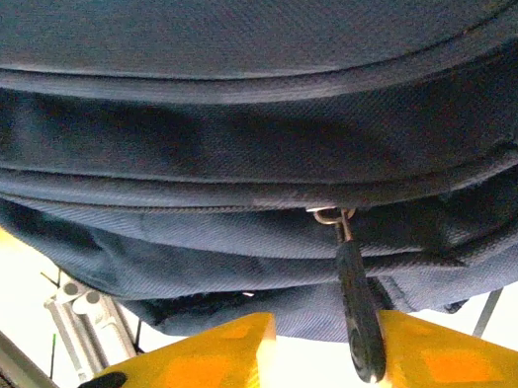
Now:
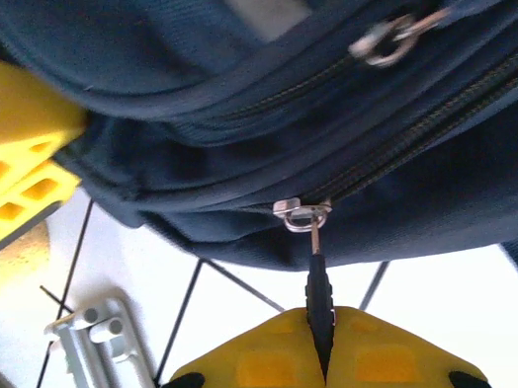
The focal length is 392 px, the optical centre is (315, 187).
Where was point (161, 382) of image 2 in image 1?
[140, 346]
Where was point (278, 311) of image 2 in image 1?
hidden
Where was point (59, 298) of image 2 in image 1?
[56, 281]
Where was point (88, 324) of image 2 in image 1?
[70, 297]
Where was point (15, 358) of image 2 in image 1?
[32, 339]
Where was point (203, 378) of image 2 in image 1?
on the gripper
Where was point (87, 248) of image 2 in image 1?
hidden
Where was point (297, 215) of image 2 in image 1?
moved
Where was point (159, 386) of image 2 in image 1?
[139, 350]
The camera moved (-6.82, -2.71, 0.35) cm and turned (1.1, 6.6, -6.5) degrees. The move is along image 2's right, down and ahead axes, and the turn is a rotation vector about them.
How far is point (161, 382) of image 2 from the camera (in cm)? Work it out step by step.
In image 1: (140, 346)
Lens distortion: small
Without the rotation = (140, 346) rotated by (-1.1, -6.6, 6.5) degrees = (62, 340)
Disparity in x = 62 - 161 = -99 px
Pixels from centre = 62 - 315 = -253 px
Depth = (focal length * move right - pixels from centre * move ahead) / disparity = (392 * (-6.82) - (-253) * 0.35) / (-99) = (-2673.44 - (-88.55)) / (-99) = -2584.89 / (-99) = 26.1 cm
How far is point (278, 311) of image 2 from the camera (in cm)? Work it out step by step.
In image 1: hidden, so can't triangulate
Depth by eye ≈ 22.2 cm
